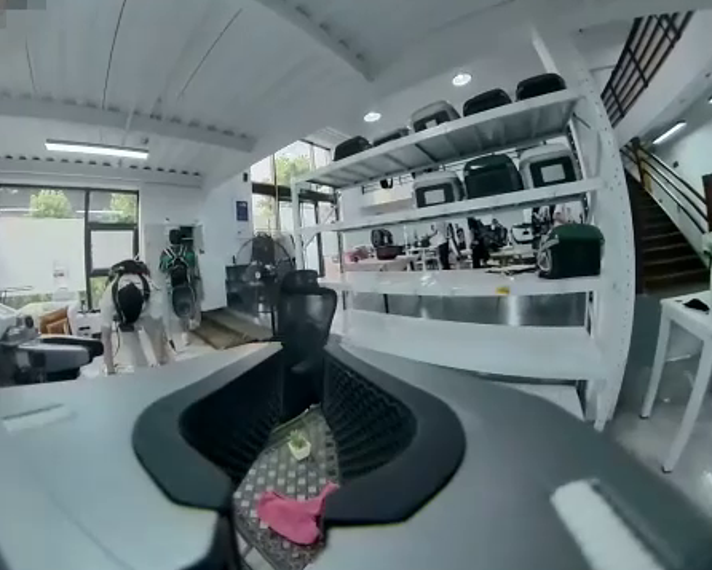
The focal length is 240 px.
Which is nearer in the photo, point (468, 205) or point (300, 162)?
point (468, 205)

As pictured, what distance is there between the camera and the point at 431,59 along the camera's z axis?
144.7 cm

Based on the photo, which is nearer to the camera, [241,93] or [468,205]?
[468,205]

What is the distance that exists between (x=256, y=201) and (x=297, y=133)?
320.9 cm

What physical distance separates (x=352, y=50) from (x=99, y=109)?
102.43 inches

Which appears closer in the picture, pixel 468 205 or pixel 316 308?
pixel 468 205

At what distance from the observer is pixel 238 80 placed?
1465 millimetres

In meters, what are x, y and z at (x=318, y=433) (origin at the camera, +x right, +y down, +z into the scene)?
(-0.112, 0.538, 0.833)

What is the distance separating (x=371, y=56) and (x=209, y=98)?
1.632 m

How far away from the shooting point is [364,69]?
158.5 centimetres

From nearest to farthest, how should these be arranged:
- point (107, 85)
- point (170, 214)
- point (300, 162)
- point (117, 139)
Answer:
point (107, 85) → point (117, 139) → point (170, 214) → point (300, 162)

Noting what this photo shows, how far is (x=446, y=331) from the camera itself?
1753mm

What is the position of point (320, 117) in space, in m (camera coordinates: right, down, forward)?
(-0.316, -1.746, 2.109)

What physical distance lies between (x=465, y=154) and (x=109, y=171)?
15.750 feet

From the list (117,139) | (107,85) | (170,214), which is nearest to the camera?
(107,85)

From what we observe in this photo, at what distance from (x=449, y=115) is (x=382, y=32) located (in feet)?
3.175

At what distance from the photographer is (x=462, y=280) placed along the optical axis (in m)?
1.445

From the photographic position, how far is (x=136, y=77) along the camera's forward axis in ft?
3.179

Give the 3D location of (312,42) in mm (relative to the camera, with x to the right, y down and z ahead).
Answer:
(-211, -1599, 1078)

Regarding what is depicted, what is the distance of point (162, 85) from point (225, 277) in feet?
11.132

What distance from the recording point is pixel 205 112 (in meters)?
1.803

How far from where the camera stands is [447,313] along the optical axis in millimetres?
3541

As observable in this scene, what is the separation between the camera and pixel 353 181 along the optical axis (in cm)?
201.6
